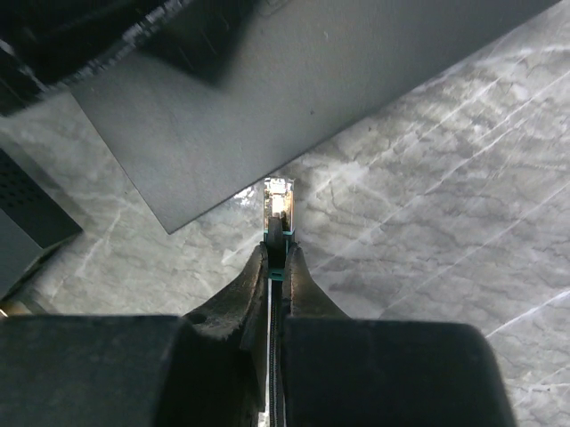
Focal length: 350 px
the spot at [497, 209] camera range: 145 mm
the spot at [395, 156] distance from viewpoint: 144 mm
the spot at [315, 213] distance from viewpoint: 154 mm
